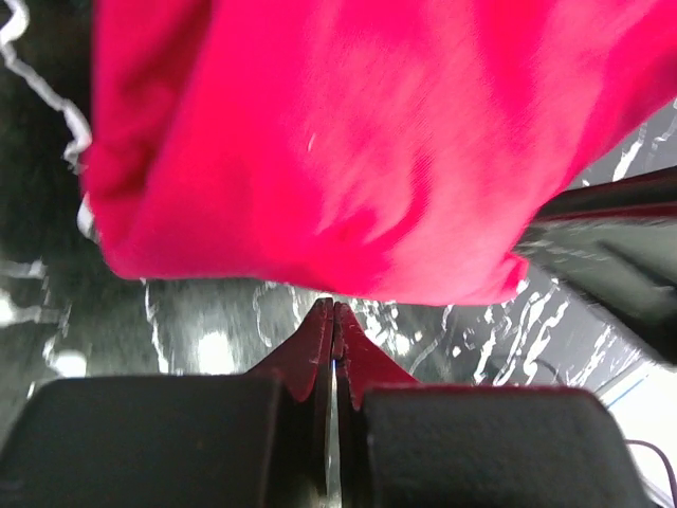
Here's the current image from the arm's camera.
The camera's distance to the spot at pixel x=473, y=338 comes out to 0.260 m.
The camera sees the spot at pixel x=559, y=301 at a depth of 0.308 m.
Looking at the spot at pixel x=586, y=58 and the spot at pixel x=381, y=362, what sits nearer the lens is the spot at pixel x=381, y=362.
